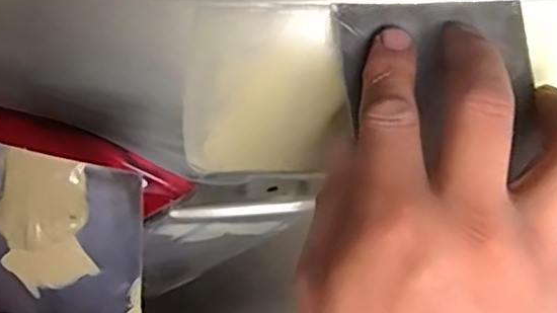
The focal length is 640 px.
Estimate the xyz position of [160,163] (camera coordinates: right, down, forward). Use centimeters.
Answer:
(-5.8, 0.4, 31.2)

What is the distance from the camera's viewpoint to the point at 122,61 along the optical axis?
10.91 inches

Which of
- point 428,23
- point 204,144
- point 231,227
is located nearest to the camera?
point 428,23

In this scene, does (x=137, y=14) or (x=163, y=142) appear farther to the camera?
(x=163, y=142)

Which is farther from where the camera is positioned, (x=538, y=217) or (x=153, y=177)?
(x=153, y=177)

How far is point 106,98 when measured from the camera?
0.948 feet

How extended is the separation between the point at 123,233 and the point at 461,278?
0.439 feet

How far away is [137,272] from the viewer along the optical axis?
0.873 feet

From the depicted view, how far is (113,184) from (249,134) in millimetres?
73

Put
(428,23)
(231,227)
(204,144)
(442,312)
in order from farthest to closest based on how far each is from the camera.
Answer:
1. (231,227)
2. (204,144)
3. (428,23)
4. (442,312)

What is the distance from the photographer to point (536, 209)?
21.3cm

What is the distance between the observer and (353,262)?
20.8 centimetres

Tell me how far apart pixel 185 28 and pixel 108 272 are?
0.354 feet

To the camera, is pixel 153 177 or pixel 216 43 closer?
pixel 216 43

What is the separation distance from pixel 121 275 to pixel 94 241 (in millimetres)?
19

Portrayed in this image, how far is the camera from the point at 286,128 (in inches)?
11.43

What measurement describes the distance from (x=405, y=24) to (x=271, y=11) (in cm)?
5.4

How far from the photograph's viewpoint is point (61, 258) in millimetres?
260

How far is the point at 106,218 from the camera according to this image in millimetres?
254

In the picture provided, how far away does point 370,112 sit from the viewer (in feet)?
0.746

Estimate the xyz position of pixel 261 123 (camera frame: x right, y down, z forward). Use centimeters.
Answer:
(-0.8, -1.5, 29.1)

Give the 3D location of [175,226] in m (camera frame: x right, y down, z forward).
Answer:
(-0.063, 0.043, 0.384)
